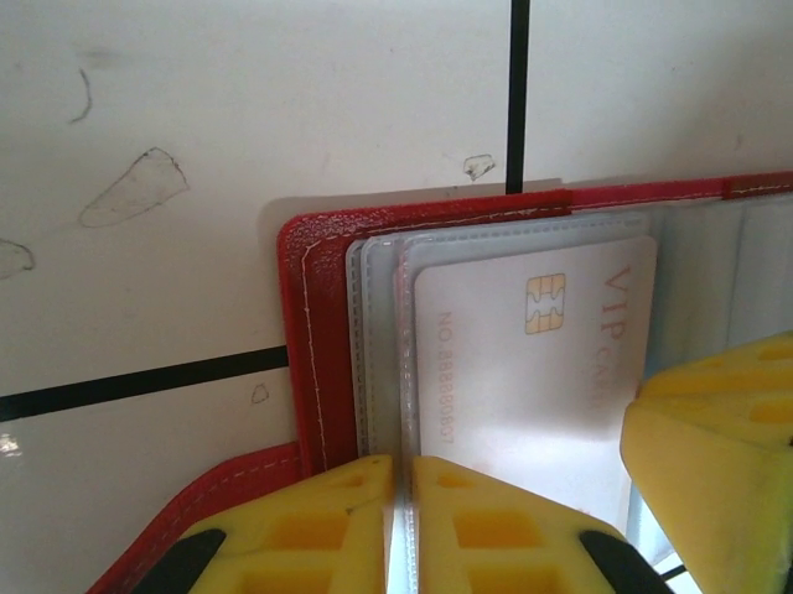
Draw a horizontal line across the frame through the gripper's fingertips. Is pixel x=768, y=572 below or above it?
below
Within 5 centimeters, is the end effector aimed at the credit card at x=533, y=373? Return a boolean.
true
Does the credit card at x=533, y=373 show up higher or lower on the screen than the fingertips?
higher
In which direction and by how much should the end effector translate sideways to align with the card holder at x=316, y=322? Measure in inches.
left by 0.6 inches
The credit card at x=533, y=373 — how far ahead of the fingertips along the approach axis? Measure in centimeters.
1.1 centimeters
